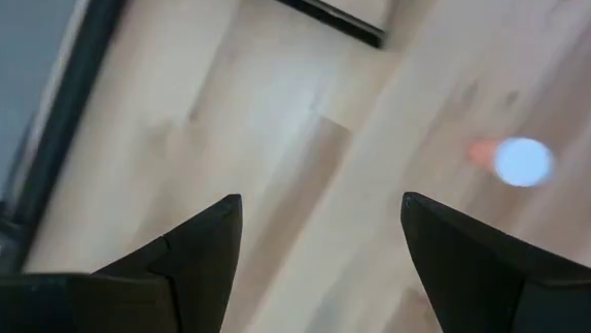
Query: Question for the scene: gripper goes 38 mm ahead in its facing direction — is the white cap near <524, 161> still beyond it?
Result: Yes
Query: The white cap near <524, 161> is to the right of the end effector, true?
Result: Yes
